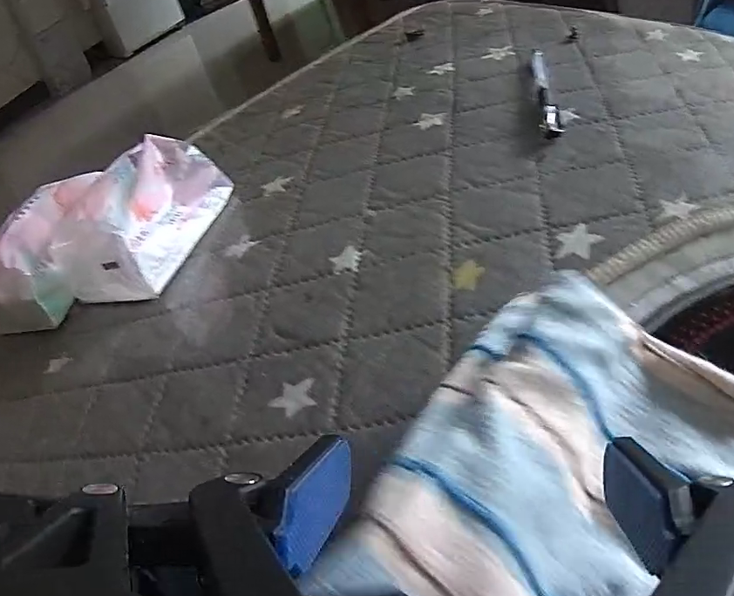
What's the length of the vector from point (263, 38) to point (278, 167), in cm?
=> 271.2
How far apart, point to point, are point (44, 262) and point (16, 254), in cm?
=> 2.6
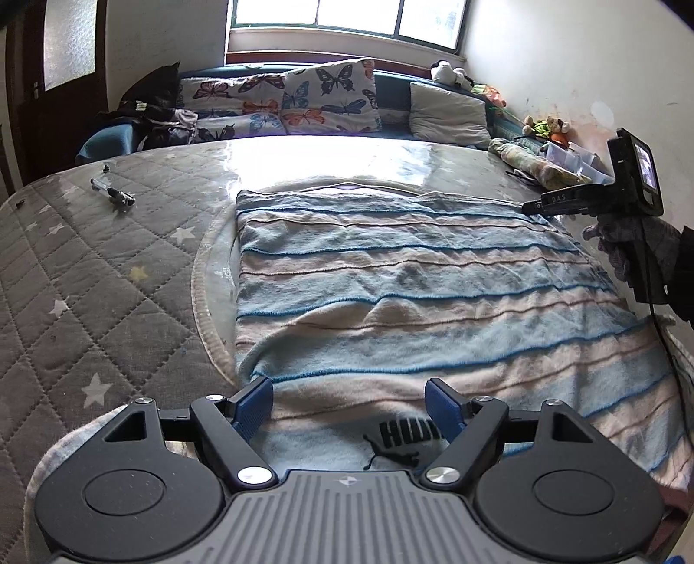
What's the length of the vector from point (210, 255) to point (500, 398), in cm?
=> 24.2
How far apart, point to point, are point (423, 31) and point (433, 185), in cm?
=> 298.4
